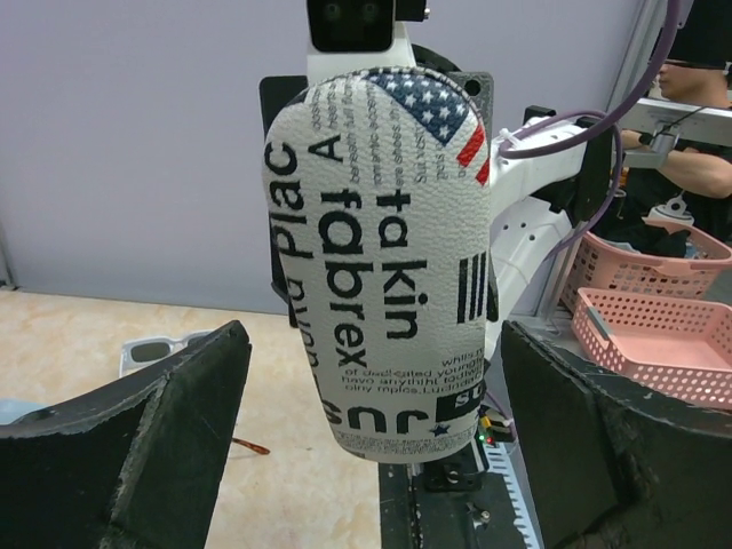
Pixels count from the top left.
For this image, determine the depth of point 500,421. Relative to the camera, point 500,421 sits at a depth of 62.1 centimeters.
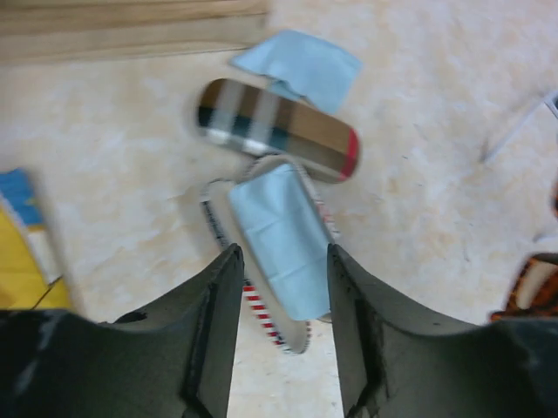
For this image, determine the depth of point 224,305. Relative to the camera, point 224,305 sits at a depth of 11.7 centimeters.
